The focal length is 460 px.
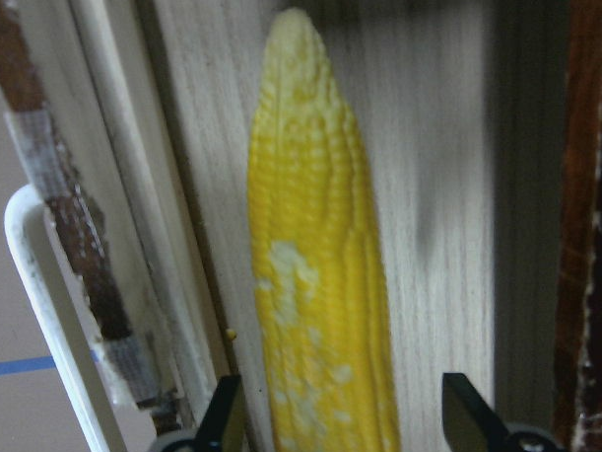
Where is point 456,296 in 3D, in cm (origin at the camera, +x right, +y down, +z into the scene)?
(7.2, 3.3, 21.0)

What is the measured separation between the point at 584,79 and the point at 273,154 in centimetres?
8.8

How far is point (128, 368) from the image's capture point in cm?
12.9

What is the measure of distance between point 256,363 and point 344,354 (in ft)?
0.21

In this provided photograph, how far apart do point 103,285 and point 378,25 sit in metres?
0.13

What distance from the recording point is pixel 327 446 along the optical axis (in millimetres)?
176

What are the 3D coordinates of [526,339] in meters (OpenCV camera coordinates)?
(0.109, 0.055, 0.220)

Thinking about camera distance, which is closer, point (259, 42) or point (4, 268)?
point (259, 42)

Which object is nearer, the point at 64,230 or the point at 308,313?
the point at 64,230

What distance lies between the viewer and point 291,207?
0.497ft

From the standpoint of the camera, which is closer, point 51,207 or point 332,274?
point 51,207

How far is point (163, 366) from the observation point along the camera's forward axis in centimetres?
14.2

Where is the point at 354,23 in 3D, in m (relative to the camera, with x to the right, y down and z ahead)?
(0.020, -0.076, 0.172)

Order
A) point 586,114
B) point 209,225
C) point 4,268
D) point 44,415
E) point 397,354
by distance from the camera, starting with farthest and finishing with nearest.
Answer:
point 44,415, point 4,268, point 397,354, point 209,225, point 586,114

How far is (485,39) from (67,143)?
0.15 m

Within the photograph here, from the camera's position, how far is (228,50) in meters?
0.17

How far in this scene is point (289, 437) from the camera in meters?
0.18

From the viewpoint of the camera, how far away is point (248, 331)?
20.7 cm

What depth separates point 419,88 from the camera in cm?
18.1

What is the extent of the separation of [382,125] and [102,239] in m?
0.12

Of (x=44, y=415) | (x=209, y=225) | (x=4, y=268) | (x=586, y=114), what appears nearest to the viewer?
(x=586, y=114)

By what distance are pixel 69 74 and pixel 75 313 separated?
9.2 cm

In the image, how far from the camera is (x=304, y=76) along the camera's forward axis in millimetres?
143
